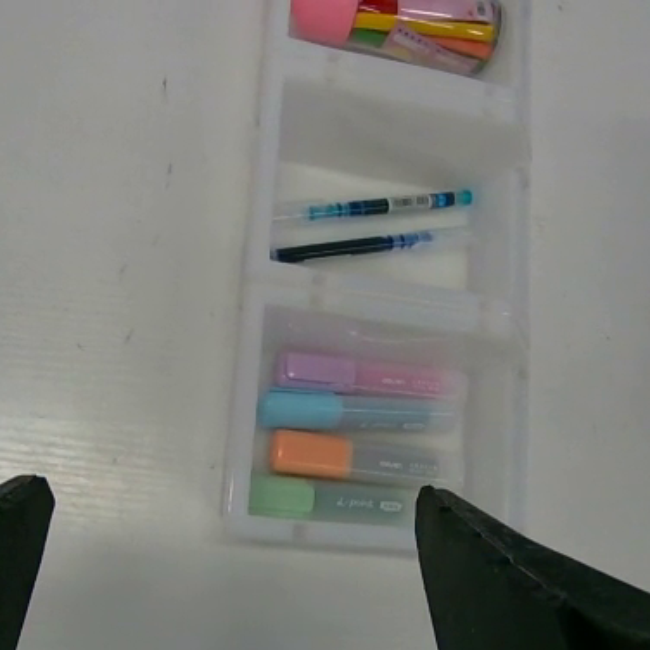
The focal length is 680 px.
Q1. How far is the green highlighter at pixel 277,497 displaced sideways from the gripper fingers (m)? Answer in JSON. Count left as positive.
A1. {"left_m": -0.017}

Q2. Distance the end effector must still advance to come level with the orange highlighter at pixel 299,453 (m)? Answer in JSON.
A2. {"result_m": 0.141}

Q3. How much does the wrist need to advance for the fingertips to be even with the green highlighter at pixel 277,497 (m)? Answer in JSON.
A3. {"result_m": 0.119}

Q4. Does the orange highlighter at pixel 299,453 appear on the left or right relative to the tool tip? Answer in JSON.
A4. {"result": "right"}

